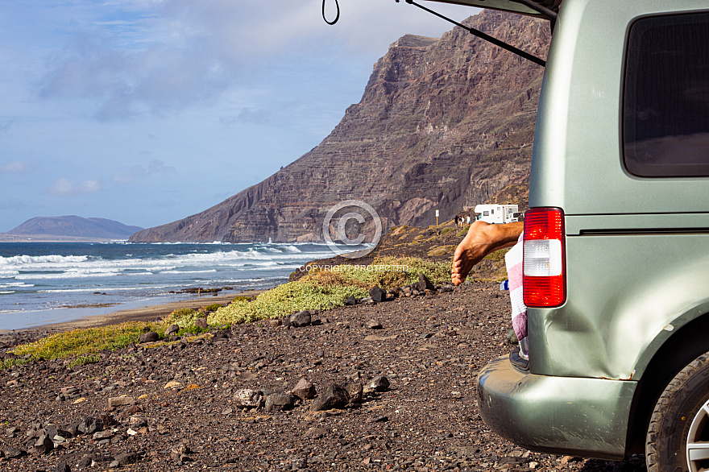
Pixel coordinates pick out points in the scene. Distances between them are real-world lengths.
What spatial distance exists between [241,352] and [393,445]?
5015mm

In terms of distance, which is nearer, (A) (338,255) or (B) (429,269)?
(B) (429,269)

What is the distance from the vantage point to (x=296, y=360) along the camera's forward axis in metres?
7.73

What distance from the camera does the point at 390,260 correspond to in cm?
2047

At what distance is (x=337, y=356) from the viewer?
7695 millimetres

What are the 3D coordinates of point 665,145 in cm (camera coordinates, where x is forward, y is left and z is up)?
(240, -132, 39)

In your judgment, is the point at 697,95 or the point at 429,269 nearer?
the point at 697,95

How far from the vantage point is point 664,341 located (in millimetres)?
2301

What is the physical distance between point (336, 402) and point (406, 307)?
659 centimetres

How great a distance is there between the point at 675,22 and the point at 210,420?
487 cm

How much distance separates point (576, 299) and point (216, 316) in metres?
11.5

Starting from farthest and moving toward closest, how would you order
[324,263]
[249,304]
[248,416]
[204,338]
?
[324,263] > [249,304] > [204,338] > [248,416]

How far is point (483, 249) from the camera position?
3242 mm

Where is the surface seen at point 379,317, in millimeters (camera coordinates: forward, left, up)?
(10555, -475, -1532)

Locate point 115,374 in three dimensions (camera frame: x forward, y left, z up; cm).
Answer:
(832, 353, -204)

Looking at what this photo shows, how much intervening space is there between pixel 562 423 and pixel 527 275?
2.15 ft

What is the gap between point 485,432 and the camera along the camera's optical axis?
14.2 feet

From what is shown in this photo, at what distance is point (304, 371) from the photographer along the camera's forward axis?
7.04 meters

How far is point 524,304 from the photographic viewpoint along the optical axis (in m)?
2.77

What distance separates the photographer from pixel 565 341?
2.44 m

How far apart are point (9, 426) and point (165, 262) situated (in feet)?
214

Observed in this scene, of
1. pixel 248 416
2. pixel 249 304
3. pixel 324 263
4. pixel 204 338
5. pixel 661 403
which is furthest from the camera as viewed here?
pixel 324 263
